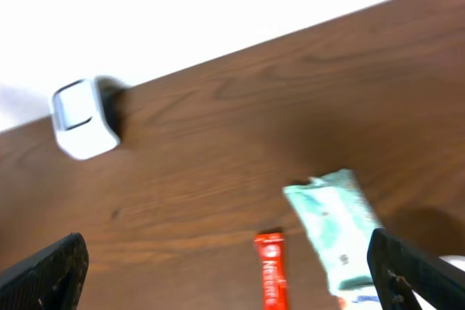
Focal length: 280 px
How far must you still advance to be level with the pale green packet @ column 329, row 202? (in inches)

8.3 in

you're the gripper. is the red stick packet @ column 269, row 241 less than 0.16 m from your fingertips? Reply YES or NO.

NO

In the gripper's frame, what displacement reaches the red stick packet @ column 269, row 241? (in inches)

2.4 in to the right, 7.1 in down, 8.2 in forward

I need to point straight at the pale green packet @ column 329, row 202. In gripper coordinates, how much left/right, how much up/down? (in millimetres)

128 mm to the right, 123 mm down

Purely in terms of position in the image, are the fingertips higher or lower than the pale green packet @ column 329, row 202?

lower

